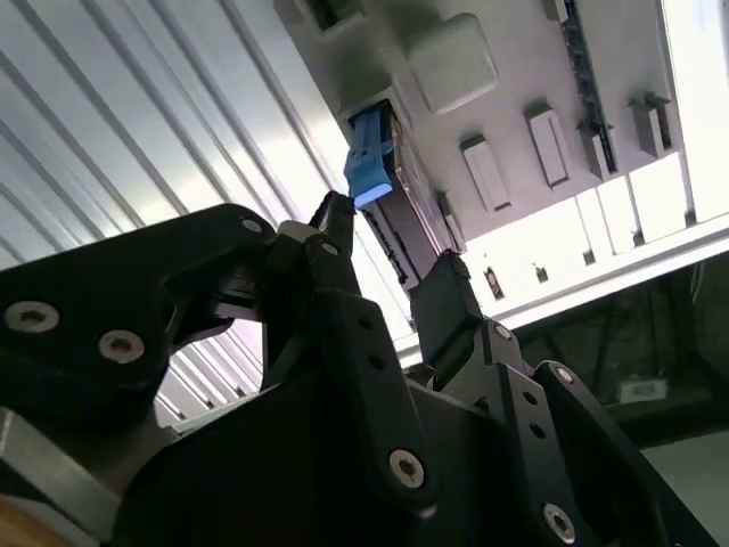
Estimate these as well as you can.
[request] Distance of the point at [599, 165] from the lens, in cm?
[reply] Approx. 30.4cm
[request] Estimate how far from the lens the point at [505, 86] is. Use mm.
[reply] Approx. 301mm
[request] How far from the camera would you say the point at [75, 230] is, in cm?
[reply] Approx. 37.9cm
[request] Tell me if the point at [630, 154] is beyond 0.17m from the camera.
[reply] Yes
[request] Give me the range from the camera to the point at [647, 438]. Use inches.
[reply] Approx. 65.4in
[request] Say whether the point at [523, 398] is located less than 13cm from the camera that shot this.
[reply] Yes
